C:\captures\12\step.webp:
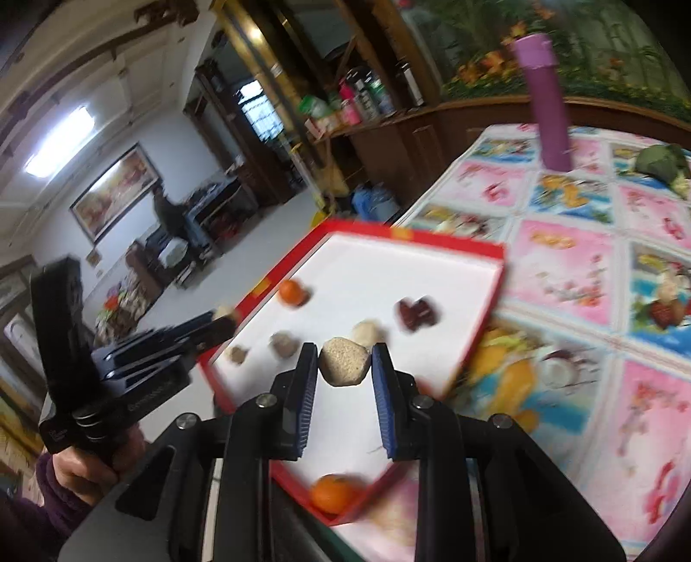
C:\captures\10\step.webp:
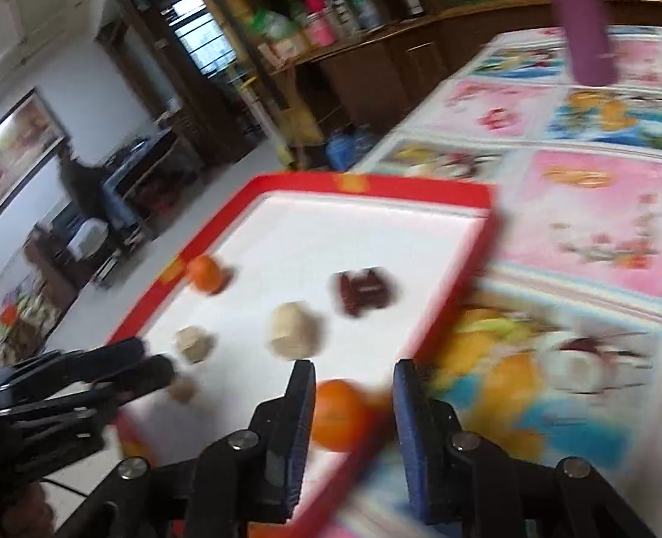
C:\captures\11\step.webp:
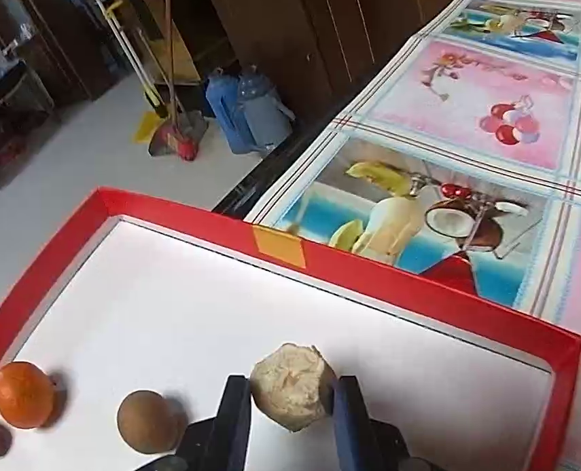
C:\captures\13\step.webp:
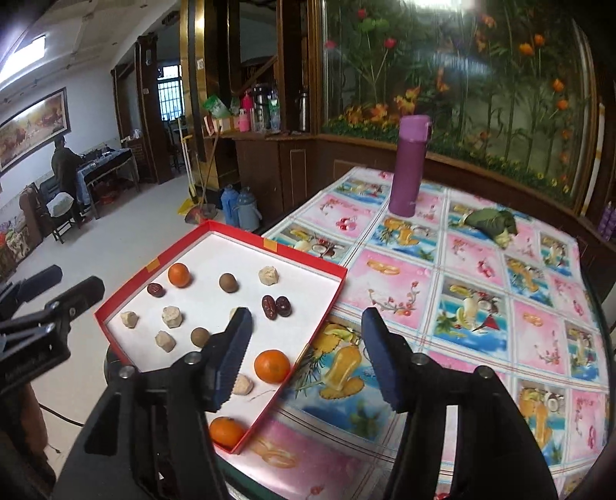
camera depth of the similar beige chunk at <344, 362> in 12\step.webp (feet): 0.4
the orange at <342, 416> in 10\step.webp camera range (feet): 0.5
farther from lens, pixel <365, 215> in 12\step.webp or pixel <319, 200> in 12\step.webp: pixel <319, 200> in 12\step.webp
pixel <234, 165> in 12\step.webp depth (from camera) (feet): 12.6
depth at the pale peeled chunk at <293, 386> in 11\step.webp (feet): 0.4
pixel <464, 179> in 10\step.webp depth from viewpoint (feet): 0.9
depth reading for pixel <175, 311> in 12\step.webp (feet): 8.9
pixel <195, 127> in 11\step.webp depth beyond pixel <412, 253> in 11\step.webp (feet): 5.8
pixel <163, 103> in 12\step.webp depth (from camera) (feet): 10.1
